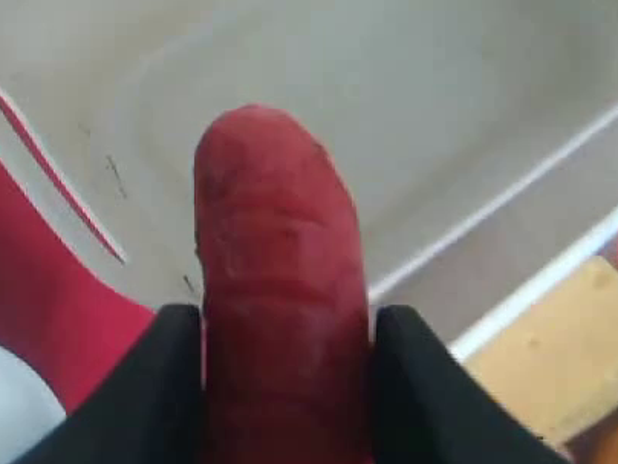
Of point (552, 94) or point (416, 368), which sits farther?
point (552, 94)

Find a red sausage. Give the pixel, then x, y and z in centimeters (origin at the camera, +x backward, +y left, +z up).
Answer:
(273, 230), at (-10.7, 0.5, 0.0)

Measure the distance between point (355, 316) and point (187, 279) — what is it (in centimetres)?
20.3

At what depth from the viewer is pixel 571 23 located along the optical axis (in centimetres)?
33.1

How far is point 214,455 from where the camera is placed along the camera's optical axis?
78mm

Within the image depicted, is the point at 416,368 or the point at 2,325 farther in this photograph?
the point at 2,325

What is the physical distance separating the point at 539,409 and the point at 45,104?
20.7 centimetres

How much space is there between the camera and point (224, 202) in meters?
0.111

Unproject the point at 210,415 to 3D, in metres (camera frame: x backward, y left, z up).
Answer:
(-0.086, 0.011, -0.020)

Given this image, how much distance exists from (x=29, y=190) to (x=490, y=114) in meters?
0.209

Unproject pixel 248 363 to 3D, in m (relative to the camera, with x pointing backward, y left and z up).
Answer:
(-0.100, 0.008, -0.017)

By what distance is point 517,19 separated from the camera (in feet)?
1.093

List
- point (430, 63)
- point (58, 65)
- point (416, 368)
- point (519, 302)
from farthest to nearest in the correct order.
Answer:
1. point (430, 63)
2. point (58, 65)
3. point (519, 302)
4. point (416, 368)

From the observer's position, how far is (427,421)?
0.269 feet

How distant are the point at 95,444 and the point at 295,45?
27.8cm

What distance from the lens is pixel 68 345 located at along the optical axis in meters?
0.297

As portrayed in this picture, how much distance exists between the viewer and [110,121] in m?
0.326

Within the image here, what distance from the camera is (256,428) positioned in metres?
0.084
